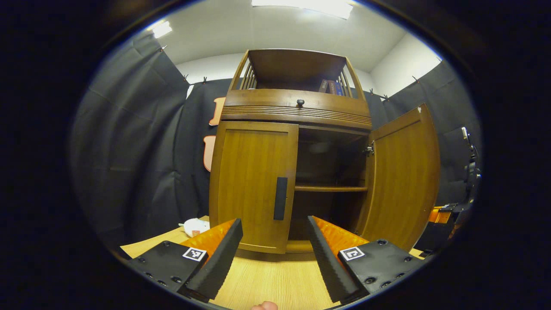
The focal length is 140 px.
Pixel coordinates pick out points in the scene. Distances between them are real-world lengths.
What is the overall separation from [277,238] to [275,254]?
164mm

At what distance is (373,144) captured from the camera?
385 mm

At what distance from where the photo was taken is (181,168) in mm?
955

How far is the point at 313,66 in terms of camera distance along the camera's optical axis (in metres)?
0.670

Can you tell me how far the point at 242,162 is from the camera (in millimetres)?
442

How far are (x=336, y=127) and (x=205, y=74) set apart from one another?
179.1 centimetres

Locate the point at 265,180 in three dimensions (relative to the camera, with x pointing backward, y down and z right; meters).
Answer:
(-0.434, 0.084, -0.032)

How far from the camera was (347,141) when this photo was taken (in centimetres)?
60.6

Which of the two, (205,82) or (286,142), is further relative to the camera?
(205,82)

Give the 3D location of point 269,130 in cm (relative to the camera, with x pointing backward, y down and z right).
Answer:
(-44.8, -10.3, -2.0)

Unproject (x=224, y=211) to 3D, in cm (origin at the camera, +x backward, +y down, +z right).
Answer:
(-42.3, 21.2, -17.7)

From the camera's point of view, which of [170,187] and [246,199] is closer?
[246,199]

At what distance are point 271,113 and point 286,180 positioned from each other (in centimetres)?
25.8

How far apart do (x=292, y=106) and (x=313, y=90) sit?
1.800 ft

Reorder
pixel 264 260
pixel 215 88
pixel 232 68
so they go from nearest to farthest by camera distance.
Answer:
1. pixel 264 260
2. pixel 215 88
3. pixel 232 68

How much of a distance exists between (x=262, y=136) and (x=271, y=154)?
74mm

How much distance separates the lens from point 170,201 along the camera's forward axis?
0.814 m

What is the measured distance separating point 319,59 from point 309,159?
0.714 meters

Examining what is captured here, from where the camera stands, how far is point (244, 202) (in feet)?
1.399

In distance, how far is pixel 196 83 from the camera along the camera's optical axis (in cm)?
107.7

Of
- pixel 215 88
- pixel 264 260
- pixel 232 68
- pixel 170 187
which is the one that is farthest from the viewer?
pixel 232 68

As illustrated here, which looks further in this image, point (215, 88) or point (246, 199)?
point (215, 88)

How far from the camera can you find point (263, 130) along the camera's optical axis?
449 millimetres
